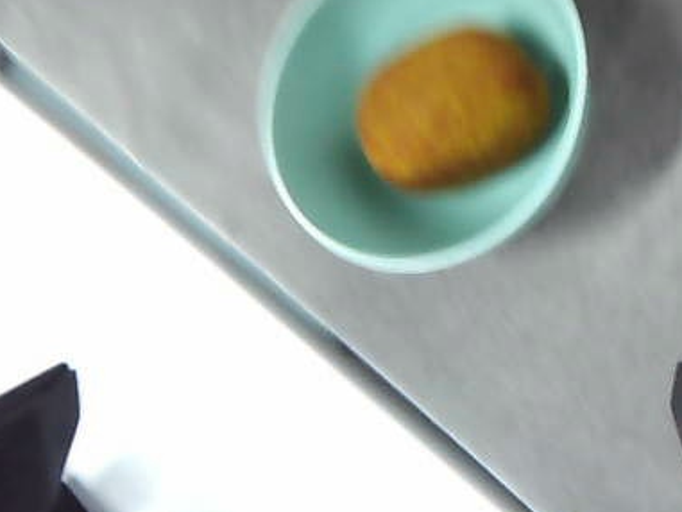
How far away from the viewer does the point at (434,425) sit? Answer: 315 mm
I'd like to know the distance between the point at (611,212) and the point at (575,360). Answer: 55 mm
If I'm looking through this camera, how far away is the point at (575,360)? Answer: 288 mm
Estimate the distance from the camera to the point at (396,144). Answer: 288 mm
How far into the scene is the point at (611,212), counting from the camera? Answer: 287 mm
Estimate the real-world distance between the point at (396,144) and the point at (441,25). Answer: 61 mm
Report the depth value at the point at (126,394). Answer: 388 mm
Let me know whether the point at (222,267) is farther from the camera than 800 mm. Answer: Nope
